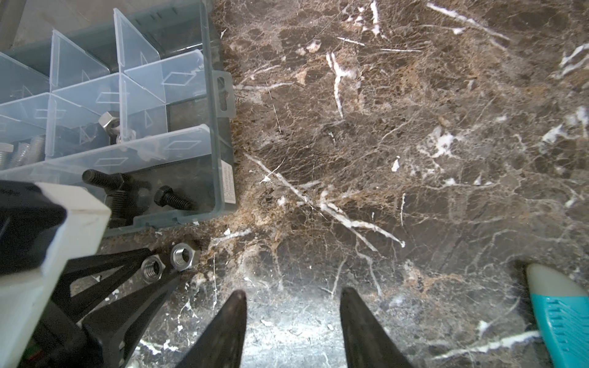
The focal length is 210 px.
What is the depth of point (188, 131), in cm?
16.3
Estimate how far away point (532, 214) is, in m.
0.176
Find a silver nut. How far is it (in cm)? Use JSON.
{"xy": [109, 120], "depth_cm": 21.4}
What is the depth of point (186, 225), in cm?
21.3
